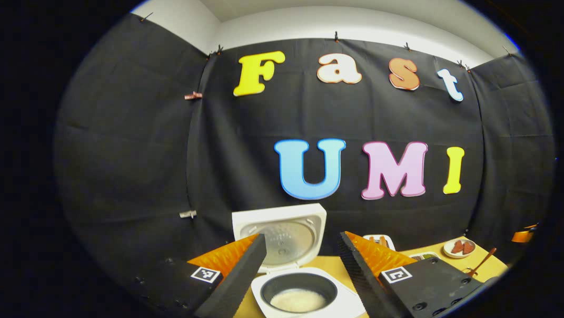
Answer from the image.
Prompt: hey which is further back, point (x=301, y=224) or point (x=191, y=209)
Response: point (x=191, y=209)

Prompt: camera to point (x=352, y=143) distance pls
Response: roughly 0.715 meters

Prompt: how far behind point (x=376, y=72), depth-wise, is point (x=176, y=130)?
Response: roughly 0.119 meters

